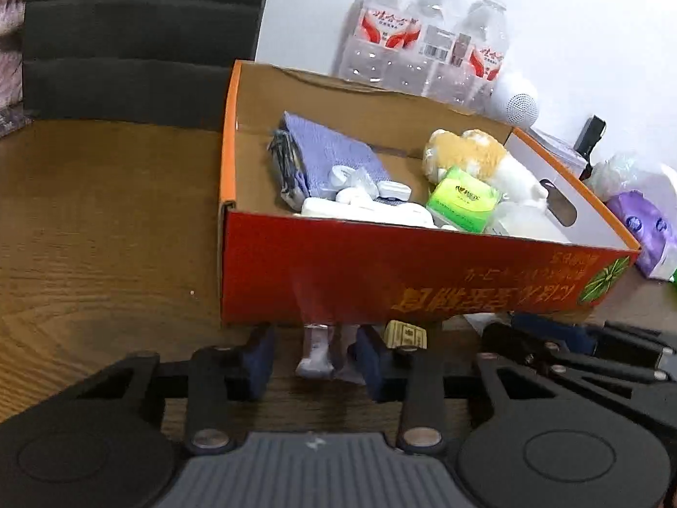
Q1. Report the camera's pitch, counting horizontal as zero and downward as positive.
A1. 39°

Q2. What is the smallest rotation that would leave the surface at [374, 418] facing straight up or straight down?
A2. 0°

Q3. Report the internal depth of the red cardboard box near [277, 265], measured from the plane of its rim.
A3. 7.0 cm

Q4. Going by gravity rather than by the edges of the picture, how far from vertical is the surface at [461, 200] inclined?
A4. 78°

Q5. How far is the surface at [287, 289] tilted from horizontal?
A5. 87°

